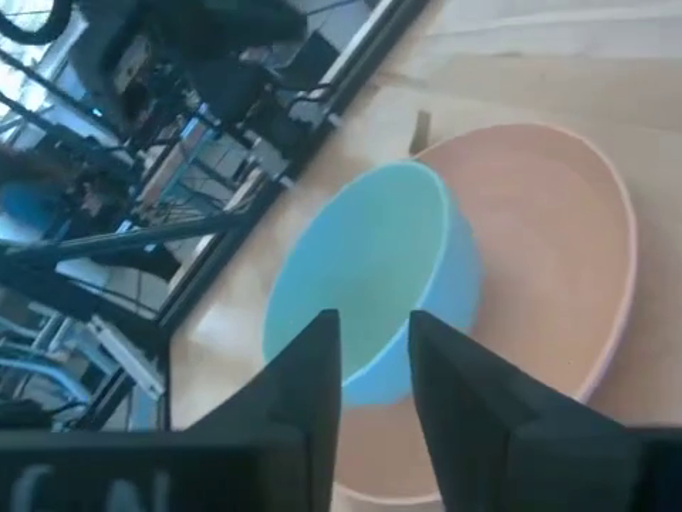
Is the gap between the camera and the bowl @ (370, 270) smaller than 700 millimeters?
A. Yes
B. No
A
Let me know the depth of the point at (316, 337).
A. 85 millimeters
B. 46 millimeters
A
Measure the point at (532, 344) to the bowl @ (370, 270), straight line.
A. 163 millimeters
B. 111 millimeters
B
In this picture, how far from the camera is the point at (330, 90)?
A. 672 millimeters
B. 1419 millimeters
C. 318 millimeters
A
